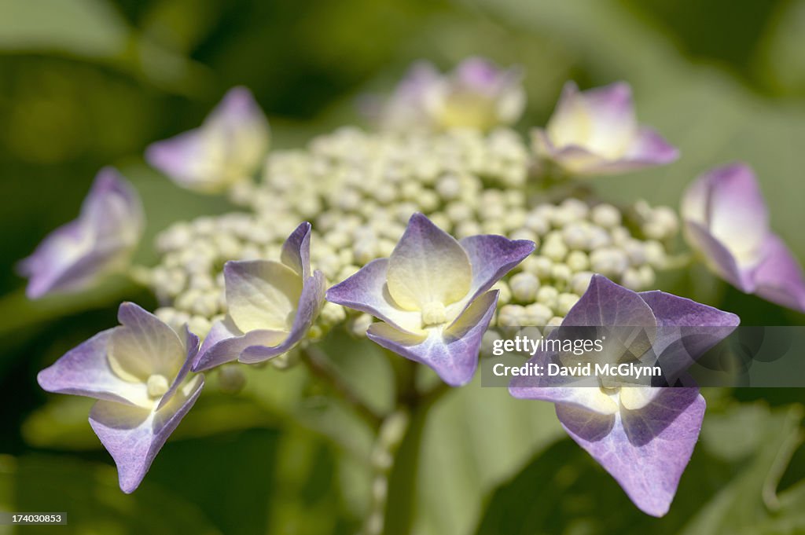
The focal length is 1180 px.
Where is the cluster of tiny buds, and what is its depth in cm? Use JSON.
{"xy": [380, 208], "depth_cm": 17.6}
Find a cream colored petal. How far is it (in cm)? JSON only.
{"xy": [428, 267], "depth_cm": 14.8}
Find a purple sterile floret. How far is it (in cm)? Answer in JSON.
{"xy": [645, 412], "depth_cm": 14.3}
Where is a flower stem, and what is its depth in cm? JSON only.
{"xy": [339, 383], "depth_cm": 17.6}
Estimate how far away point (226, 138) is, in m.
0.202
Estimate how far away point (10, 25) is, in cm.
19.9
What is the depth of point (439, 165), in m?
0.182
